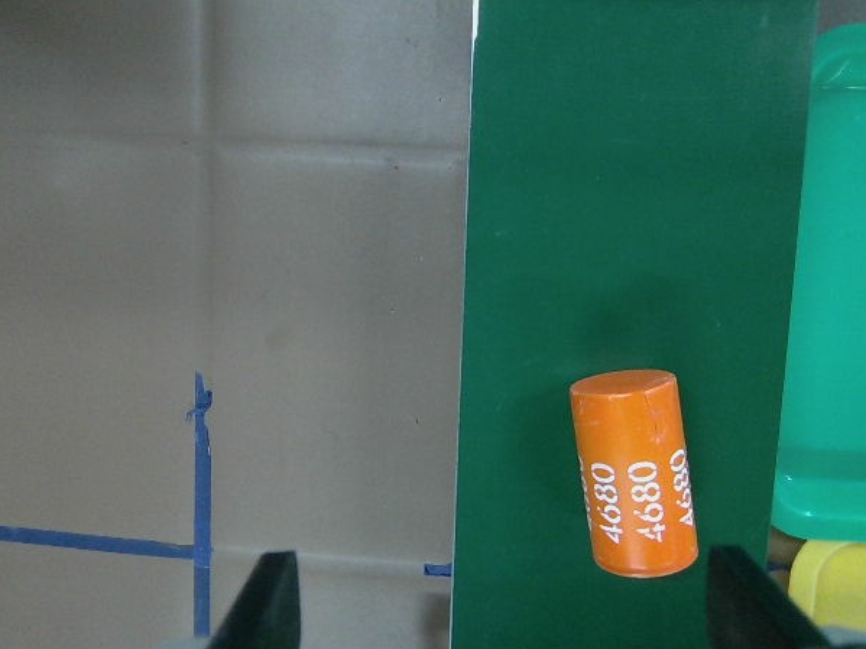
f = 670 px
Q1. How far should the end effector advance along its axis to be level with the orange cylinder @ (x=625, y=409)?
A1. 105 millimetres

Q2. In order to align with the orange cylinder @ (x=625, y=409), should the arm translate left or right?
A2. Right

